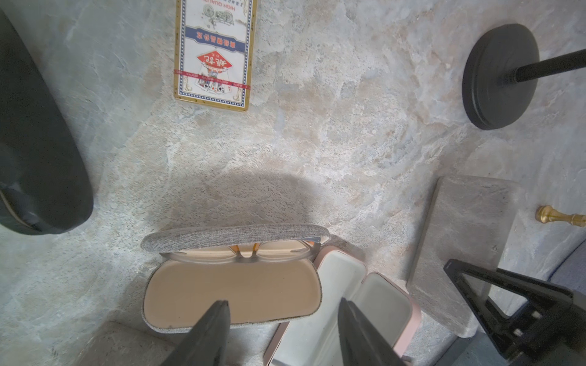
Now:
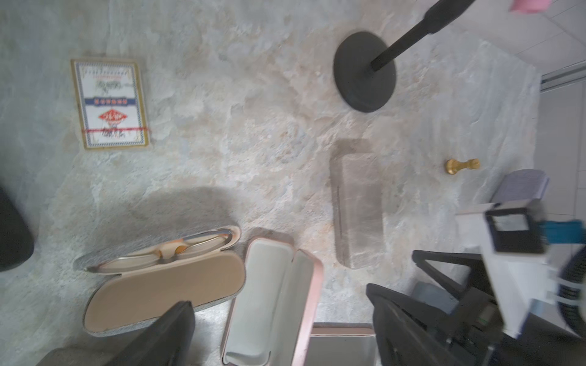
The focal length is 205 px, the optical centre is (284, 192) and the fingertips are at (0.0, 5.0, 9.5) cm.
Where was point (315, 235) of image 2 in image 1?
[387, 257]
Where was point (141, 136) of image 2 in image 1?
[242, 96]
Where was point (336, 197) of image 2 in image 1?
[423, 221]
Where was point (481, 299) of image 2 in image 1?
out of view
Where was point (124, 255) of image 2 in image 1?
[206, 246]
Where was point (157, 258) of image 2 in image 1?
[234, 253]
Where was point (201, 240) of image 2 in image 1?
[284, 241]
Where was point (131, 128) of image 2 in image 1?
[233, 83]
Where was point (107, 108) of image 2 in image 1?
[210, 48]
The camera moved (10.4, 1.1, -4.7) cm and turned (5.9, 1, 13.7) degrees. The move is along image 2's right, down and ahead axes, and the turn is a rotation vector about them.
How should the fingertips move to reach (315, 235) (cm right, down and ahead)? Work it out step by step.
Same point in image 1: (387, 257)
Lens distortion: small
With the camera's turn undone = (387, 257) rotated by (-5.9, -1, -13.7) degrees = (401, 253)
Disparity in x = 401 - 315 = 86 px
Pixels from centre = 401 - 284 = 117 px
Depth = (focal length × move right - pixels from centre × move ahead) / disparity = (205 × 10.4 - 117 × (-4.7)) / 86 = (2132 - (-549.9)) / 86 = 2681.9 / 86 = 31.2 cm
Right of the camera ≈ 4.8 cm
Down from the camera ≈ 6.2 cm
From the fingertips = (right, down, depth) - fingertips = (4.8, 6.2, 31.2) - (0.0, 5.0, 9.5) = (4.8, 1.2, 21.7) cm
Between the fingers? no
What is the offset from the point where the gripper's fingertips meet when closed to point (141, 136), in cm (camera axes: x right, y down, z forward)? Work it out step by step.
Same point in image 1: (242, 96)
Lens distortion: small
With the camera's turn undone = (242, 96) rotated by (-5.9, -1, -13.7) degrees = (222, 133)
Disparity in x = 222 - 141 = 81 px
Pixels from centre = 222 - 284 = -62 px
Depth = (focal length × move right - pixels from centre × move ahead) / disparity = (205 × 10.4 - (-62) × (-4.7)) / 81 = (2132 - 291.4) / 81 = 1840.6 / 81 = 22.7 cm
Right of the camera ≈ -15.8 cm
Down from the camera ≈ -5.9 cm
From the fingertips = (right, down, depth) - fingertips = (-15.8, -5.9, 22.7) - (0.0, 5.0, 9.5) = (-15.8, -10.9, 13.2) cm
Between the fingers? no
